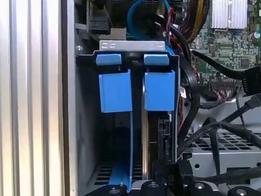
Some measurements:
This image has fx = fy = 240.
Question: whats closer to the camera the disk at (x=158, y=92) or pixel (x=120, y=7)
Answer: The disk at (x=158, y=92), by the look of it.

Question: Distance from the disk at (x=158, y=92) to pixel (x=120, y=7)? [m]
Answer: Best guess: 0.120 meters.

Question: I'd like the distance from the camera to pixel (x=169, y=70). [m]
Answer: Maybe 0.168 meters.

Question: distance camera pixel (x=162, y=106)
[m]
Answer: Maybe 0.164 meters.

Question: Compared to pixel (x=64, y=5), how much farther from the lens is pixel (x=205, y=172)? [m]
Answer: Pixel (x=205, y=172) is 0.075 meters farther back.

